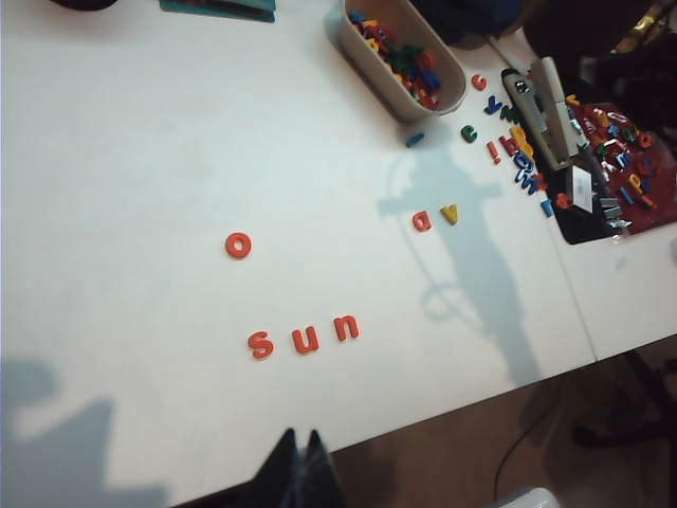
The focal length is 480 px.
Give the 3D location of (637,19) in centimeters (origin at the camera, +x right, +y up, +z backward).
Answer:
(43.1, 35.1, -71.4)

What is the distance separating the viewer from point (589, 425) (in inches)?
58.19

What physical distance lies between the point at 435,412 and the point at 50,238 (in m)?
0.393

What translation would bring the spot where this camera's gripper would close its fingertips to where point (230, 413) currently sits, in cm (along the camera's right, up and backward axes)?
(-9.2, -9.8, -31.9)

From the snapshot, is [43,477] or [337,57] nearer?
[43,477]

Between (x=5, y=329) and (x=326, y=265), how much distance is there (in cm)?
27.7

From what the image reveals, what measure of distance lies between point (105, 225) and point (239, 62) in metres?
0.238

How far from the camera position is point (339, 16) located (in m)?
0.624

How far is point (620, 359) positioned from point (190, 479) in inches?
64.43

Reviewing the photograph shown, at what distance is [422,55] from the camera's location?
630mm

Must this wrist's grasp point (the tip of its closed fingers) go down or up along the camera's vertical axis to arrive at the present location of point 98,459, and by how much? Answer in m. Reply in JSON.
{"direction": "down", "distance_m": 0.116}

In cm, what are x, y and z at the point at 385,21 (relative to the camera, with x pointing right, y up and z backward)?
(5.0, 30.8, -63.6)

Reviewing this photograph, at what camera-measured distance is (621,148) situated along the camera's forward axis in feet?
2.596

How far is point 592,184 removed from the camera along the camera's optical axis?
2.387 feet

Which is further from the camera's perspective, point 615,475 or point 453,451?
point 615,475

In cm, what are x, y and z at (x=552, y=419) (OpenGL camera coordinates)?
(60.5, -48.4, -142.4)

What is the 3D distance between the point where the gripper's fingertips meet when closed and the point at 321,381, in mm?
372

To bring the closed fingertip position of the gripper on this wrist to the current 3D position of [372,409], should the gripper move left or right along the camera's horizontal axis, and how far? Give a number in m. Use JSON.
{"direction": "right", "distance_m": 0.034}

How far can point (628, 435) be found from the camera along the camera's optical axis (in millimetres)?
1406

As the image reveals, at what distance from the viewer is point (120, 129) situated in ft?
1.481

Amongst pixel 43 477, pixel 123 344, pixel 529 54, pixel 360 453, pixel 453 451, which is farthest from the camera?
pixel 453 451

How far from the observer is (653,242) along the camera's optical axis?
770mm

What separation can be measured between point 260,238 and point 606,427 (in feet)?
4.828

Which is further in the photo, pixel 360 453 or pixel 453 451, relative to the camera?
pixel 453 451

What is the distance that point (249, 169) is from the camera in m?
0.497

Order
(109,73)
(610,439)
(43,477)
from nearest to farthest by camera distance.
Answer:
(43,477)
(109,73)
(610,439)

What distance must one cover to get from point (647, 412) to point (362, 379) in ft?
5.094
